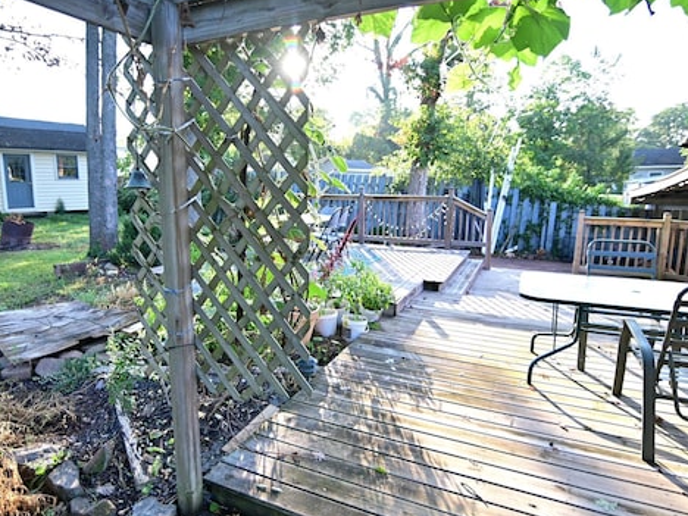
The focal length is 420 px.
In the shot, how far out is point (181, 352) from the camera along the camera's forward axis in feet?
5.51

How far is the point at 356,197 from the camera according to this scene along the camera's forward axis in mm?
8253

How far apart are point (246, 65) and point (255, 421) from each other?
1757 millimetres

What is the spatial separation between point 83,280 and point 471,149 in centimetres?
800

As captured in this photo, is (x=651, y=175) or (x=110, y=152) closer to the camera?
(x=110, y=152)

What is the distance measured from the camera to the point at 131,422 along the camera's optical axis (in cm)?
226

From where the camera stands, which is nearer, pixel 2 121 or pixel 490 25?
pixel 490 25

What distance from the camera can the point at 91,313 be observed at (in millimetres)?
3546

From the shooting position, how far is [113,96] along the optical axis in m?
1.52

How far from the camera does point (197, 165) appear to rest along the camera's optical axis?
1796mm

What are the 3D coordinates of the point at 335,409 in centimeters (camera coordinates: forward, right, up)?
(235, -5, -84)

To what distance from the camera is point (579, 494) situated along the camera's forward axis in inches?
69.1

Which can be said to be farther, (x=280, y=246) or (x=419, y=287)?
(x=419, y=287)

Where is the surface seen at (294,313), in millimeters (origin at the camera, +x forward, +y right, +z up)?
(3002, -362, -398)

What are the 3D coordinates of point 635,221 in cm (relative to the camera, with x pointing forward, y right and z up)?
(558, 369, 48)

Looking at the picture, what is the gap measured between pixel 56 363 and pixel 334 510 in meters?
2.32

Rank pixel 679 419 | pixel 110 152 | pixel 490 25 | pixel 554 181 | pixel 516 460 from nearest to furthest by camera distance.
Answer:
1. pixel 490 25
2. pixel 516 460
3. pixel 679 419
4. pixel 110 152
5. pixel 554 181

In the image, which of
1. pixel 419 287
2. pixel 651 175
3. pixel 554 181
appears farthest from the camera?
pixel 651 175

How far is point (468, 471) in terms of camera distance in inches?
73.7

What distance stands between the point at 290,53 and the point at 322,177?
723 mm

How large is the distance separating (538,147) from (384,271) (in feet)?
44.6

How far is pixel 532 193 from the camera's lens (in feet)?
31.4

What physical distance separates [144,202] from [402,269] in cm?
407
